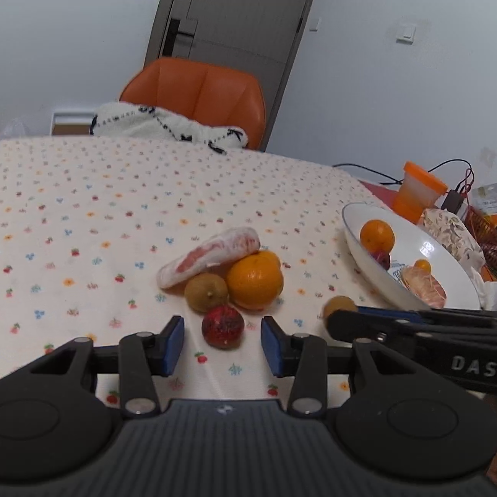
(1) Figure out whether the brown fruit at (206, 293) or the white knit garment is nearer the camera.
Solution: The brown fruit
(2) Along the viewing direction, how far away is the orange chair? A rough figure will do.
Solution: 837 millimetres
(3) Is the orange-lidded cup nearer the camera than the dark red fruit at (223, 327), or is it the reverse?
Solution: The dark red fruit
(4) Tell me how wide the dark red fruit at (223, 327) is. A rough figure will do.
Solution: 25 millimetres
